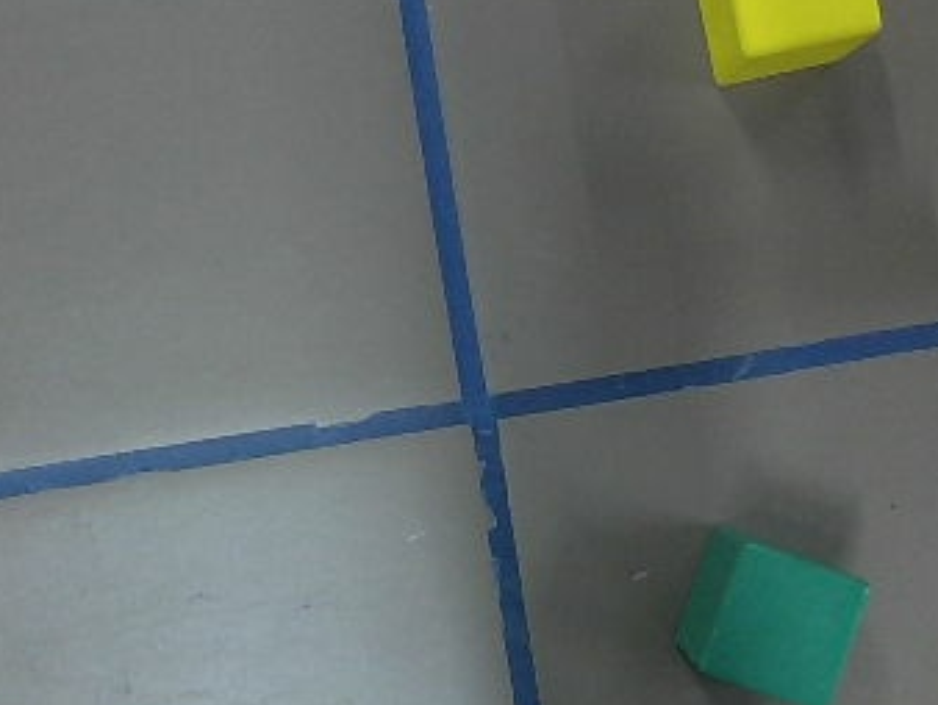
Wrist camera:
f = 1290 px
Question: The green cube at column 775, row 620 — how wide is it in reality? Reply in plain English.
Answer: roughly 6.0 centimetres

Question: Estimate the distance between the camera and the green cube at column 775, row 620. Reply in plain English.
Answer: That's 44.8 centimetres.

